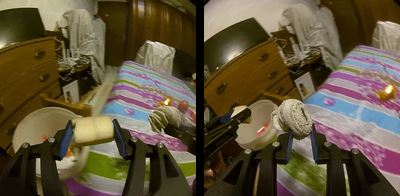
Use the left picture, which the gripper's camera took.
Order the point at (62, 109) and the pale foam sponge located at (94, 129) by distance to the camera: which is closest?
The pale foam sponge located at (94, 129) sits closer.
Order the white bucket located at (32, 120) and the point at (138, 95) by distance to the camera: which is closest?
The white bucket located at (32, 120) sits closer.
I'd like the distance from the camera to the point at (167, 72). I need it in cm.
About 129.9 centimeters.
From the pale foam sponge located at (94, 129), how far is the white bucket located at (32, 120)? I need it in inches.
Roughly 12.0 inches in a straight line.
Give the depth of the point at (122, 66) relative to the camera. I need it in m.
It's about 0.944 meters away.
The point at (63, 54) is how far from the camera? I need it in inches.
About 44.5 inches.
